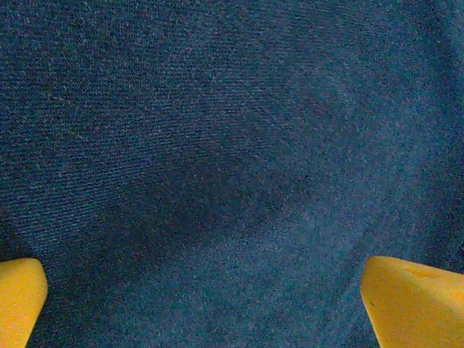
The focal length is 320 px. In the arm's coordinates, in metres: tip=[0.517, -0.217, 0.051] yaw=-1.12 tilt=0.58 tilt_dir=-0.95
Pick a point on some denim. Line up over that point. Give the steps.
Denim: pixel (201, 135)
Going straight down, the gripper lands at: (165, 237)
Error right in the picture ≈ 0.015 m
Error up in the picture ≈ 0.034 m
Picture right, in the arm's axes = (cos(yaw), sin(yaw)) = (cos(-1.12), sin(-1.12)) = (0.436, -0.900)
Picture up, in the arm's axes = (-sin(yaw), cos(yaw)) = (0.900, 0.436)
Move = error right * picture right + error up * picture up = 0.015 * (0.436, -0.900) + 0.034 * (0.900, 0.436) = (0.037, 0.001) m
Goal = tip + move = (0.517, -0.217) + (0.037, 0.001) = (0.554, -0.216) m
Distance to move = sqrt(0.037^2 + 0.001^2) = 0.037 m
Lined up before moving (within 0.02 m)? 0.037 >= 0.02, so no
